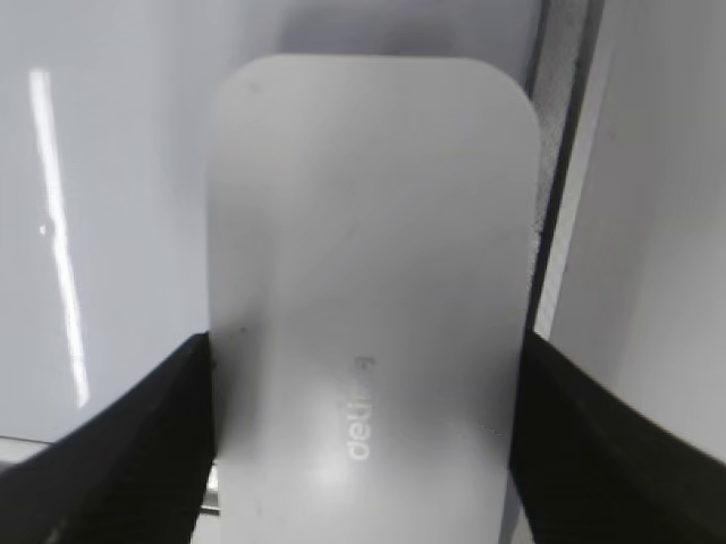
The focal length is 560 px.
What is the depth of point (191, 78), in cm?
15.1
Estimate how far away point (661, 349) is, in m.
0.171
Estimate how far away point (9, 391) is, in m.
0.192
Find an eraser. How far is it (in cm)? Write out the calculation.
Pixel: (369, 226)
Edges: (210, 299), (526, 299)
Size in the image = 526 - 210 = 316 px
Real size ≈ 6.1 cm
Distance = focal length * real size / size in the image = 560 * 6.1 / 316 = 10.8 cm
